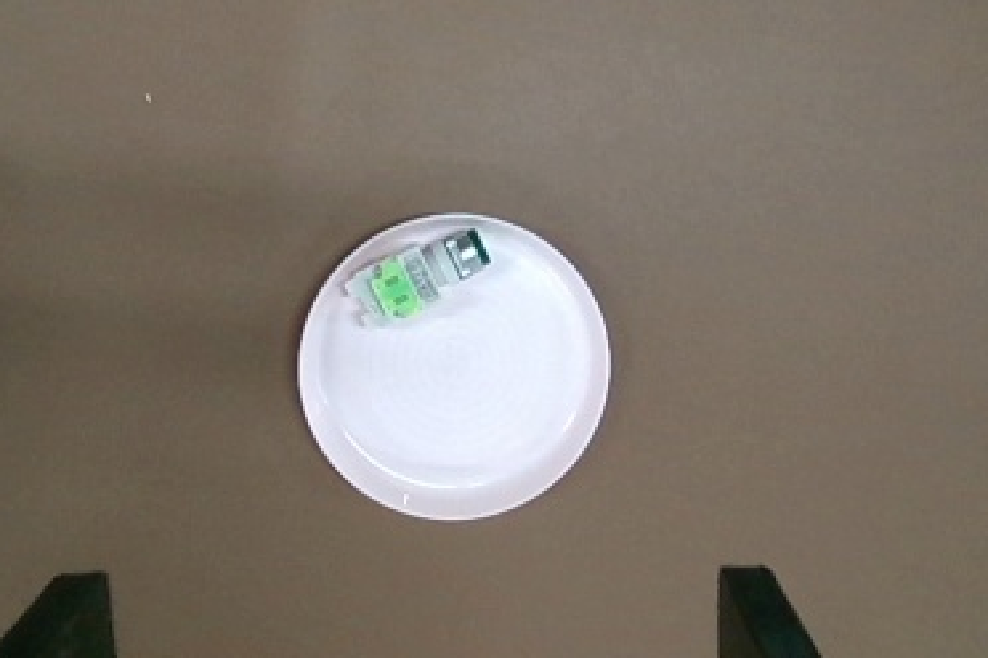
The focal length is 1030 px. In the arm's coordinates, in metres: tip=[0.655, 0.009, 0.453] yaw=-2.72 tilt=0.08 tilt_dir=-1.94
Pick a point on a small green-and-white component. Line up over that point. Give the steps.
Small green-and-white component: at (418, 277)
Spot straight below the gripper: (417, 275)
Offset right in the picture ≈ 0.001 m
Offset up in the picture ≈ 0.000 m
Picture right, in the arm's axes = (cos(yaw), sin(yaw)) = (cos(-2.72), sin(-2.72)) = (-0.912, -0.409)
Picture up, in the arm's axes = (-sin(yaw), cos(yaw)) = (0.409, -0.912)
Move = offset right · picture right + offset up · picture up = 0.001 · (-0.912, -0.409) + 0.000 · (0.409, -0.912) = (-0.001, 0.000) m
Goal = tip + move = (0.655, 0.009) + (-0.001, 0.000) = (0.654, 0.009) m
Length of the move = √((-0.001)² + 0.000²) = 0.001 m
Lined up already (within 0.02 m)? 0.001 < 0.02, so yes
